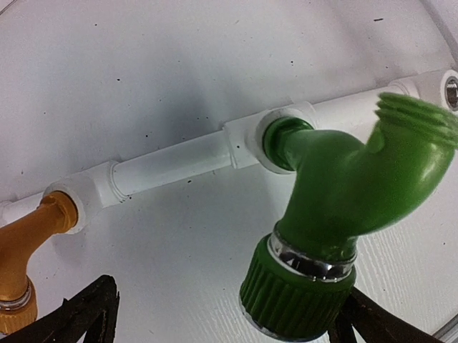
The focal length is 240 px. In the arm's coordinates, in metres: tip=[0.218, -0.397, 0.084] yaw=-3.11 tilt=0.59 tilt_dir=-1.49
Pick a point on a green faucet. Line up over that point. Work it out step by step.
Green faucet: at (336, 192)
Spot straight below the gripper: (227, 250)
Gap right in the picture ≈ 0.032 m
Gap up in the picture ≈ 0.039 m
Picture right, in the arm's axes = (cos(yaw), sin(yaw)) = (cos(-3.11), sin(-3.11)) = (-1.000, -0.032)
Picture up, in the arm's axes = (-sin(yaw), cos(yaw)) = (0.032, -1.000)
Move = gap right × picture right + gap up × picture up = 0.032 × (-1.000, -0.032) + 0.039 × (0.032, -1.000) = (-0.031, -0.040) m
Goal = tip + move = (0.218, -0.397) + (-0.031, -0.040) = (0.187, -0.437) m
Distance to move = √((-0.031)² + (-0.040)²) = 0.051 m
Already lined up (within 0.02 m)? 0.051 ≥ 0.02, so no
